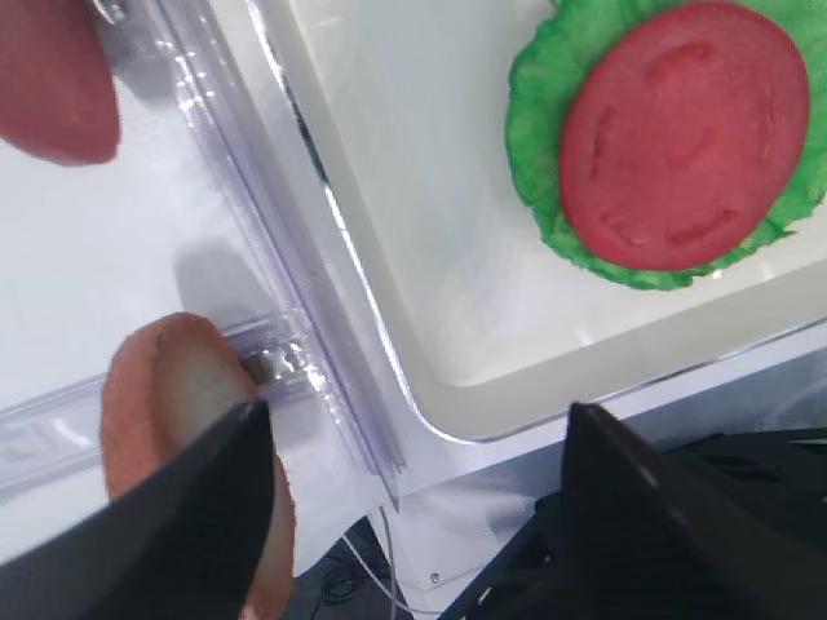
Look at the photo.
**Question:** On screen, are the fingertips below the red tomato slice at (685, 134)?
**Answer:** Yes.

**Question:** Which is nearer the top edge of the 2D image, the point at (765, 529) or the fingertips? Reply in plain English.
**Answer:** The fingertips are closer to the top edge than the point at (765, 529).

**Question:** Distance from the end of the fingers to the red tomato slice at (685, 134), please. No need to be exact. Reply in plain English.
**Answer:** The gap from the gripper tips to the red tomato slice at (685, 134) is around 13 cm.

